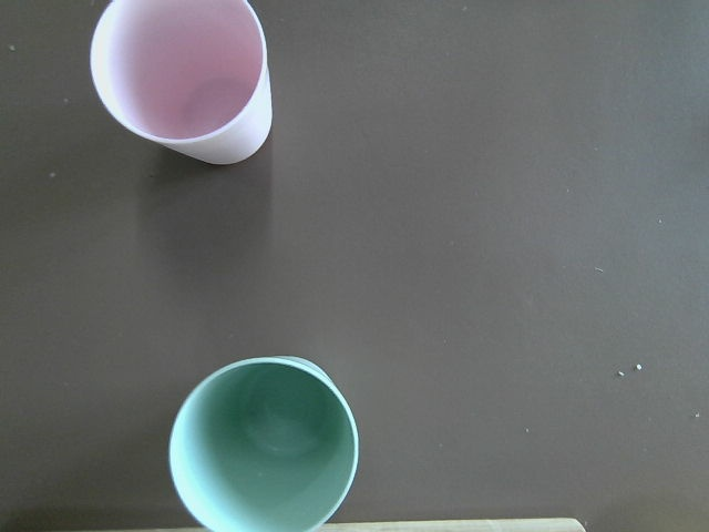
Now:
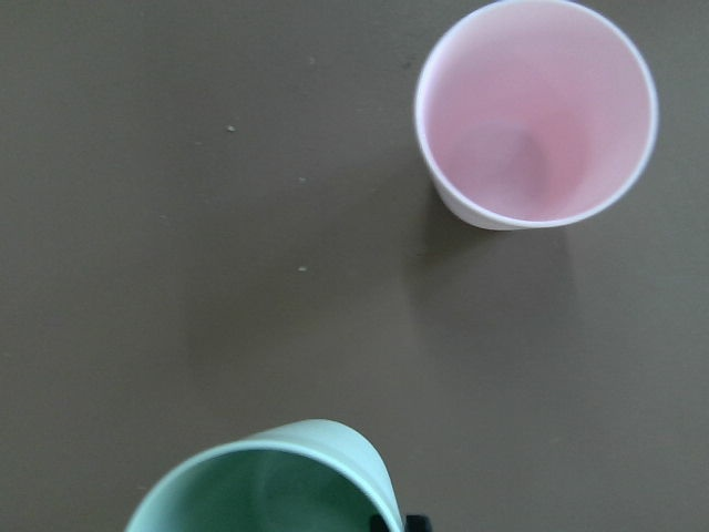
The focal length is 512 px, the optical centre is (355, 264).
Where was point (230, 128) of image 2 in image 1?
[12, 47]
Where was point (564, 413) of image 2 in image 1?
[245, 317]
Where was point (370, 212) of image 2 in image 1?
[117, 135]
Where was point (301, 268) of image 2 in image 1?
[52, 174]
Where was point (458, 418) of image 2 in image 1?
[161, 312]
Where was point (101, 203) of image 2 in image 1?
out of view
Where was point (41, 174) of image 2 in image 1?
out of view
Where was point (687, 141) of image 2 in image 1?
[375, 116]
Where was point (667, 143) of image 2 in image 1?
[359, 116]
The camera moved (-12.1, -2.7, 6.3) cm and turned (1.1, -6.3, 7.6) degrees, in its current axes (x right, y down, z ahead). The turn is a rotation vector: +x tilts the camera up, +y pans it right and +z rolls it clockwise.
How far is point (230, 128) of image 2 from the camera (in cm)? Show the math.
Match in image 1: (12, 47)
Lens distortion: small
With the camera's turn undone = (12, 47) rotated by (-1.1, 6.3, -7.6) degrees = (68, 112)
Parallax in x = 68 − 230 = -162 px
Pixels from centre = 68 − 355 = -287 px
Depth = (focal length × move right − pixels from centre × move ahead) / parallax = (512 × (-12.1) − (-287) × 6.3) / (-162) = (-6195.2 − (-1808.1)) / (-162) = -4387.1 / (-162) = 27.1 cm
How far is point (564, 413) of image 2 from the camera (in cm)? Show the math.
Match in image 1: (245, 317)
Lens distortion: small
With the camera's turn undone = (245, 317) rotated by (-1.1, 6.3, -7.6) degrees = (311, 336)
Parallax in x = 311 − 564 = -253 px
Pixels from centre = 311 − 355 = -44 px
Depth = (focal length × move right − pixels from centre × move ahead) / parallax = (512 × (-12.1) − (-44) × 6.3) / (-253) = (-6195.2 − (-277.2)) / (-253) = -5918 / (-253) = 23.4 cm
